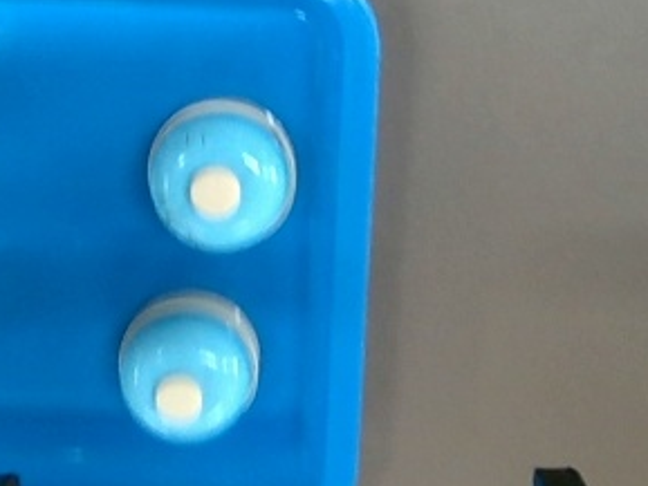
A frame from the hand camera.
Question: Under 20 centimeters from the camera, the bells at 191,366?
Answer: No

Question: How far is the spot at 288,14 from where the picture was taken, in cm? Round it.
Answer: In camera coordinates, the spot at 288,14 has a depth of 36 centimeters.

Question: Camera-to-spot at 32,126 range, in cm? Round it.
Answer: Along the camera's viewing axis, the spot at 32,126 is 38 centimeters out.

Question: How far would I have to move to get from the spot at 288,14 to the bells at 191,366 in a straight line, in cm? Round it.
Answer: The spot at 288,14 and the bells at 191,366 sit about 15 centimeters from each other.

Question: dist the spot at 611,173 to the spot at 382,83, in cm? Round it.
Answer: The real-world distance between the spot at 611,173 and the spot at 382,83 is approximately 11 centimeters.

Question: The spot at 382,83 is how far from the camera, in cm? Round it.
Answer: The photo places the spot at 382,83 at a depth of 37 centimeters.

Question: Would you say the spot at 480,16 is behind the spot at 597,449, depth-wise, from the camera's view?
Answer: No

